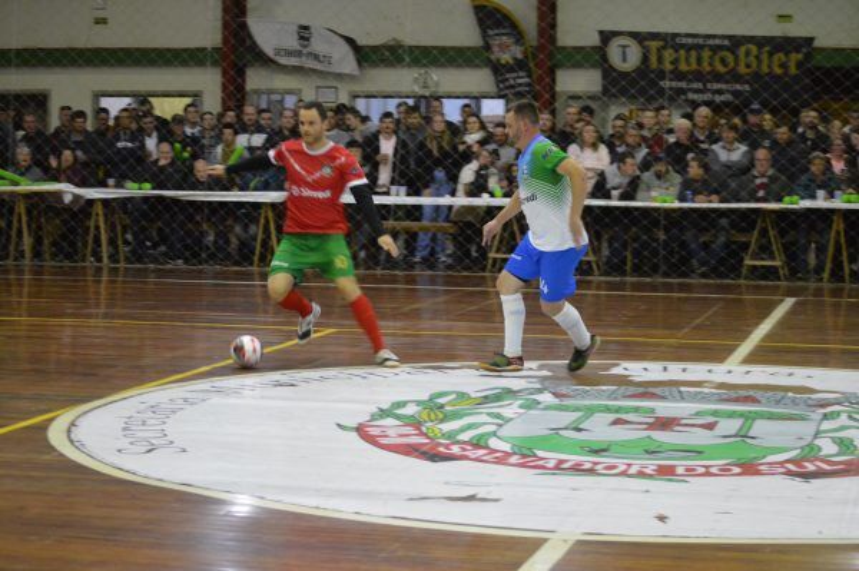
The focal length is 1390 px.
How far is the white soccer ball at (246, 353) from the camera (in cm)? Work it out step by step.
Edges: (246, 334), (246, 368)
Real size ≈ 18.0 cm
Apparent size = 368 − 334 = 34 px
Distance from the camera = focal length × real size / apparent size = 1390 × 18.0 / 34 = 735.9 cm
